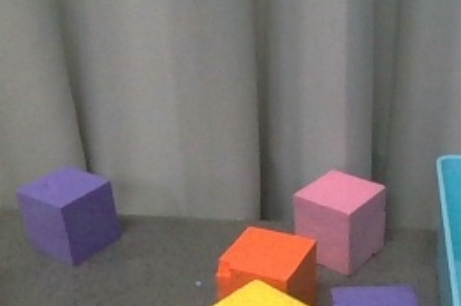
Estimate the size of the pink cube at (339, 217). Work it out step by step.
Real size ≈ 9.0 cm
Edges: (337, 271), (341, 173)
Size in the image = √((341 - 337)² + (271 - 173)²) = 98 px
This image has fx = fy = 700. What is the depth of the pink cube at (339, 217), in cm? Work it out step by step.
Depth = focal length × real size / size in the image = 700 × 9.0 / 98 = 64.3 cm
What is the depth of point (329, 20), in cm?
59.5
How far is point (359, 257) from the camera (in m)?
0.628
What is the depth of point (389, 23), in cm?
63.5
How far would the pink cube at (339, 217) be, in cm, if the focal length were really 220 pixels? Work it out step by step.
Depth = focal length × real size / size in the image = 220 × 9.0 / 98 = 20.2 cm
